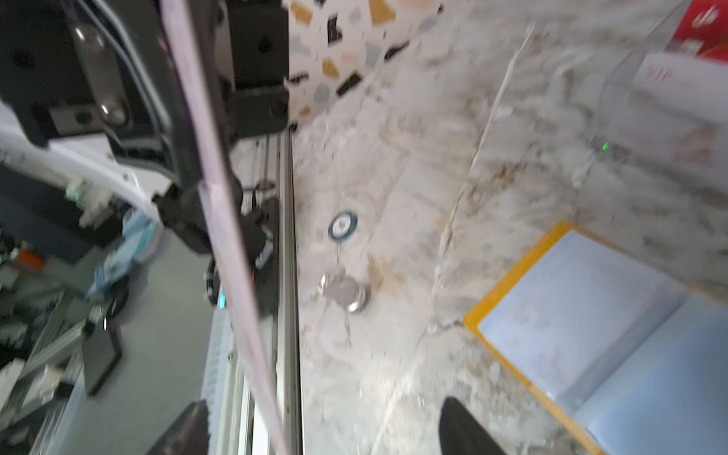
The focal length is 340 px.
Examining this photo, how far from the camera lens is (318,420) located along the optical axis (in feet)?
0.960

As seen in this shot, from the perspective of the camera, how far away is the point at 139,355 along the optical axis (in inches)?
19.43

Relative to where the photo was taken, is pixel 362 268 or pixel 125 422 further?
pixel 125 422

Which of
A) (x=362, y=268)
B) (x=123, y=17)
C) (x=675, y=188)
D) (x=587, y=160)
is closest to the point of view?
(x=123, y=17)

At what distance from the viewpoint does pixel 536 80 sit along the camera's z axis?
369 mm

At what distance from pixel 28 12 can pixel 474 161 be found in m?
0.338

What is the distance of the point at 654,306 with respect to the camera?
21.5cm

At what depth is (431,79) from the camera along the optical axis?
470 millimetres

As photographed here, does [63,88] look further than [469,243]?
No

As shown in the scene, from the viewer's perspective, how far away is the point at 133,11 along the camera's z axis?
7.1cm

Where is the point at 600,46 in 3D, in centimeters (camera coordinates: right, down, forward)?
(22.0, -16.0, 34.9)

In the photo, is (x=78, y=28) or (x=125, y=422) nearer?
(x=78, y=28)

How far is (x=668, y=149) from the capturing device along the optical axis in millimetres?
253

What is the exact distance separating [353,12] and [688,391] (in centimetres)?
59.4

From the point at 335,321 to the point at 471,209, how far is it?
6.46 inches

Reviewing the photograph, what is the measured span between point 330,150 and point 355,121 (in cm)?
5.7

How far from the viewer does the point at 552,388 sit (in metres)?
0.217

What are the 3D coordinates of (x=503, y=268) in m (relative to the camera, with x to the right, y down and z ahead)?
(0.107, 0.030, 0.282)

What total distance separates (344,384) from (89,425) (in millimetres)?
454

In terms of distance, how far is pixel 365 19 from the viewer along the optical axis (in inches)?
23.00

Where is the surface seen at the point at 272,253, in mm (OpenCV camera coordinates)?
(-123, 32, 439)

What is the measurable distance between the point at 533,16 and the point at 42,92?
0.485m

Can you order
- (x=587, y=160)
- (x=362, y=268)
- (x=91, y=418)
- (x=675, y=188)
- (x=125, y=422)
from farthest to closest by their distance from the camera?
(x=91, y=418)
(x=125, y=422)
(x=362, y=268)
(x=587, y=160)
(x=675, y=188)
